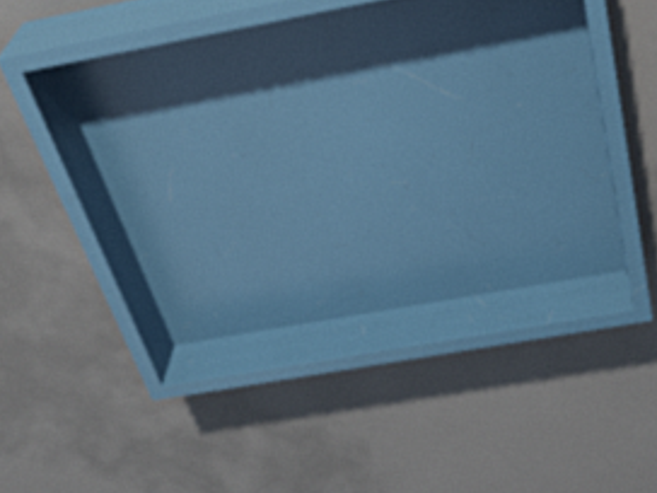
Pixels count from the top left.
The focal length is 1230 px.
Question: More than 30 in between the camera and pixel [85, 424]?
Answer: no

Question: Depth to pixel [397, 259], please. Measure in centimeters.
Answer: roughly 38.2 cm

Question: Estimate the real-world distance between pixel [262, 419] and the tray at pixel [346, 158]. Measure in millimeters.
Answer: roughly 110 mm

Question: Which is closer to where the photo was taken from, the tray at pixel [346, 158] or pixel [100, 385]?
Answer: the tray at pixel [346, 158]

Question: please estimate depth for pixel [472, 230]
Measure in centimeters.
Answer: roughly 37.3 cm

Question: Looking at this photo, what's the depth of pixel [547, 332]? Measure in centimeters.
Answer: roughly 36.6 cm

